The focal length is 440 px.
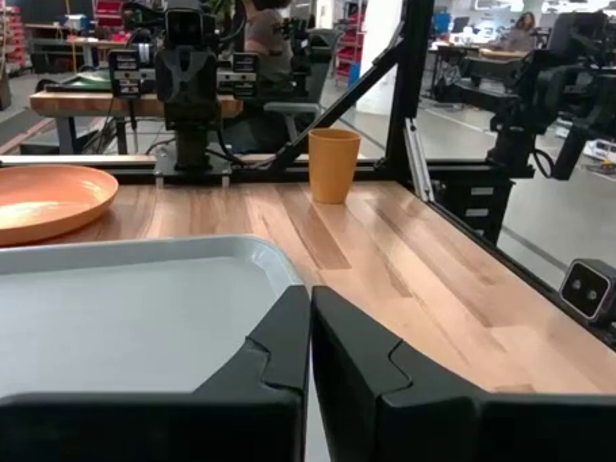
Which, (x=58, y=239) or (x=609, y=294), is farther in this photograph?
(x=58, y=239)

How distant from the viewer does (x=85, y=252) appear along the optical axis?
45.2cm

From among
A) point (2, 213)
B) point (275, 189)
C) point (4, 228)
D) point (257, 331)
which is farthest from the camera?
point (275, 189)

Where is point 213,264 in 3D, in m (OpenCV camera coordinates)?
(-0.105, 0.037, 0.480)

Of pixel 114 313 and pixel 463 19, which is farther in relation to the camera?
pixel 463 19

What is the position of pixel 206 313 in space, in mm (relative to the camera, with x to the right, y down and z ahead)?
(-94, 76, 399)

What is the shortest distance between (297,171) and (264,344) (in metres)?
0.699

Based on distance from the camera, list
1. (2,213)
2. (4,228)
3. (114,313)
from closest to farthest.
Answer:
(114,313) < (4,228) < (2,213)

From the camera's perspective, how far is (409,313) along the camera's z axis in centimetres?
42.7

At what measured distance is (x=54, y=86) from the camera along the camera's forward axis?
5.552ft

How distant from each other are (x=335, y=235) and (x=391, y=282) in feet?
0.404

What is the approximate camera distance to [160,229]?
0.550 meters

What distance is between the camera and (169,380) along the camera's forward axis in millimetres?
322

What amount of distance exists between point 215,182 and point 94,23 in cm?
510.5

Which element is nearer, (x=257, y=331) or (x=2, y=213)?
(x=257, y=331)

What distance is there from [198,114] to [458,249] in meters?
0.433

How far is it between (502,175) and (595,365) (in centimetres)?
54.8

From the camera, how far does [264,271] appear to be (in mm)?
473

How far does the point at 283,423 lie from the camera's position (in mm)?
35

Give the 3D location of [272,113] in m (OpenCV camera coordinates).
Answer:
(-0.060, -0.196, 0.728)

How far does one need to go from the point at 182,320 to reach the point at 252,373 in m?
0.346

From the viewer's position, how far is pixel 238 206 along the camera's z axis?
25.26 inches

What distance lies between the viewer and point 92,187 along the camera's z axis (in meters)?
0.629
